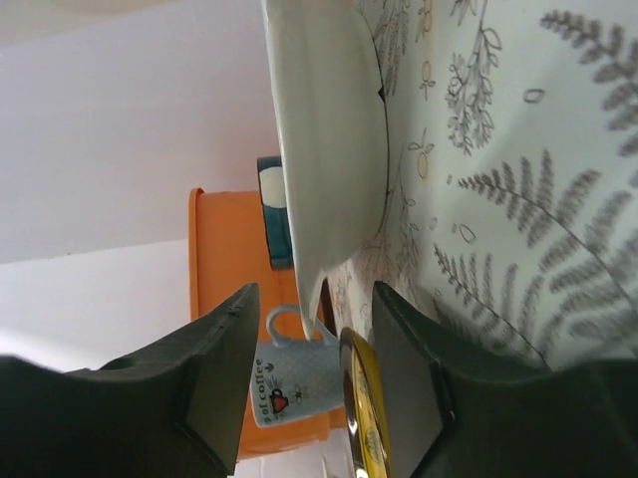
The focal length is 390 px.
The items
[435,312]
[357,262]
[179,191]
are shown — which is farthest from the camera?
[179,191]

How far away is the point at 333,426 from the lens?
0.456m

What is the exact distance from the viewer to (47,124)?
516 millimetres

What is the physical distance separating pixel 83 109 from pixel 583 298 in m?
0.592

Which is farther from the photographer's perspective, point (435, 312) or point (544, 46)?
point (435, 312)

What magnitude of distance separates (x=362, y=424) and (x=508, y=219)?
0.221 m

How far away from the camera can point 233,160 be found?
2.104ft

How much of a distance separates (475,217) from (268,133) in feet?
1.745

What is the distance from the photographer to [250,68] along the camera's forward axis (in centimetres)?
47.4

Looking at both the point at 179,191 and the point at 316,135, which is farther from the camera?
the point at 179,191

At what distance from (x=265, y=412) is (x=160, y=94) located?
40.8 cm

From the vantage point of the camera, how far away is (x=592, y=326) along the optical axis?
0.202 ft

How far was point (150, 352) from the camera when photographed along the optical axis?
8.5cm

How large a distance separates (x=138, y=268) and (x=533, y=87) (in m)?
0.855

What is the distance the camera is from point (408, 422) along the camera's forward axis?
88 millimetres

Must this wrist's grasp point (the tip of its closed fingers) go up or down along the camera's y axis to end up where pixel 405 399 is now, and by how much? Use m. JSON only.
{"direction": "down", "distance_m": 0.017}

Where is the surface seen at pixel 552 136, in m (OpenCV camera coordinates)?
(0.039, -0.018, 0.065)

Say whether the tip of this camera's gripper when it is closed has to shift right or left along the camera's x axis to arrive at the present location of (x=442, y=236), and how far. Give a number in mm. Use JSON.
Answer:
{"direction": "right", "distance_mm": 38}

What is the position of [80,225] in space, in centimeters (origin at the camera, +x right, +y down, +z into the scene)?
(-45.1, -3.4, 73.3)

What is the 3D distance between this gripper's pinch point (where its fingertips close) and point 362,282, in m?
0.112

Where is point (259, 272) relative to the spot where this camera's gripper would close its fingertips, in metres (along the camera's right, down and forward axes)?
(-0.073, 0.017, 0.341)

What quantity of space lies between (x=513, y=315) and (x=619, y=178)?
3.9 cm

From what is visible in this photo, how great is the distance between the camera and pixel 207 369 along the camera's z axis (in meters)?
0.079

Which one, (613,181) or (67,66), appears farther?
(67,66)

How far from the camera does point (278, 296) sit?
0.482 meters

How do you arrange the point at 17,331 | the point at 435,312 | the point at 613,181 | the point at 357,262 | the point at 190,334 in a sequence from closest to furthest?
the point at 613,181, the point at 190,334, the point at 435,312, the point at 357,262, the point at 17,331

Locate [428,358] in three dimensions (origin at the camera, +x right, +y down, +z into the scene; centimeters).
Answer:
(2.2, 2.3, 8.0)
